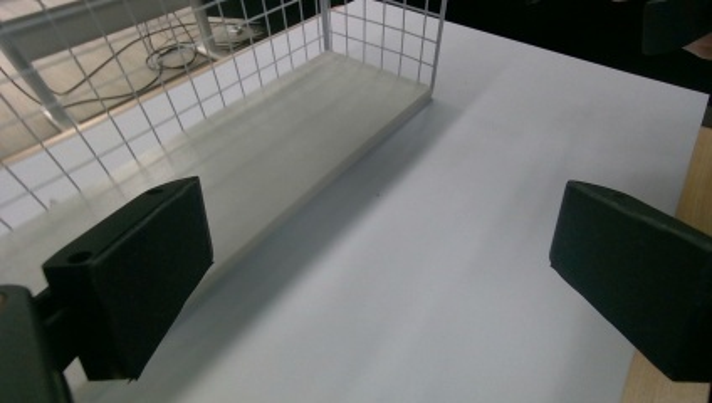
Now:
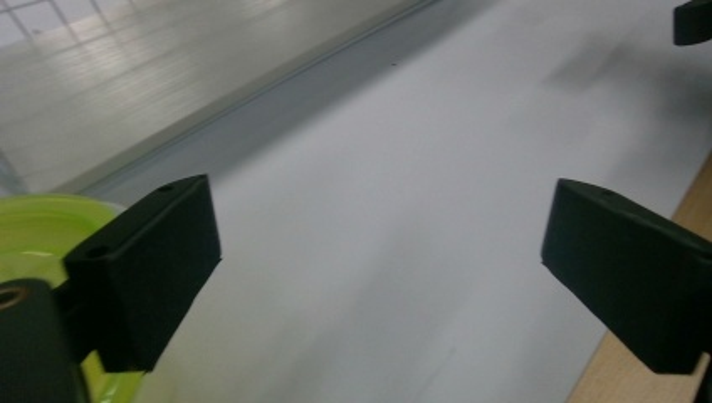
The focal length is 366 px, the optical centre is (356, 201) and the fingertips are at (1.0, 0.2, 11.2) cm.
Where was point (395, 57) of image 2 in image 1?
[377, 188]
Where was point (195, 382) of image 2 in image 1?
out of view
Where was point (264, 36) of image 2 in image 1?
[280, 168]
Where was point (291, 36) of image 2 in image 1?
[301, 169]
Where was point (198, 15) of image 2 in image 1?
[221, 151]
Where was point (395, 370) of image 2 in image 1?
out of view
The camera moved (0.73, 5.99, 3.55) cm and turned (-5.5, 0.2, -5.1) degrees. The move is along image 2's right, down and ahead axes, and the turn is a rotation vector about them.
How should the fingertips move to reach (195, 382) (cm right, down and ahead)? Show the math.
Match in image 1: out of view, so can't triangulate
Depth by eye ≈ 14.7 cm
Right of the camera = (x - centre x) * depth / focal length = (195 - 356) * 14.7 / 366 = -6.5 cm
Down from the camera = (y - centre y) * depth / focal length = (382 - 201) * 14.7 / 366 = 7.3 cm
From the fingertips = (right, down, depth) - fingertips = (-6.5, 7.3, 14.7) - (1.0, 0.2, 11.2) = (-7.5, 7.1, 3.5) cm
If I closed now, would that point be between the fingertips? no
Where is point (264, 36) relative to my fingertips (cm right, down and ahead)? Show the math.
Match in image 1: (280, 168)
Lens distortion: small
With the camera's turn undone = (280, 168) rotated by (5.5, -0.2, 5.1) degrees = (282, 125)
Disparity in y = 125 - 36 = 89 px
Pixels from centre = 125 - 201 = -76 px
Depth = (focal length * move down - pixels from centre * move ahead) / disparity = (366 * 5.99 - (-76) * 3.55) / 89 = (2192.34 - (-269.8)) / 89 = 2462.14 / 89 = 27.7 cm
Right of the camera ≈ -7.0 cm
Down from the camera ≈ -12.6 cm
From the fingertips = (right, down, depth) - fingertips = (-7.0, -12.6, 27.7) - (1.0, 0.2, 11.2) = (-8.0, -12.8, 16.5) cm
If I closed now, would that point be between the fingertips? no
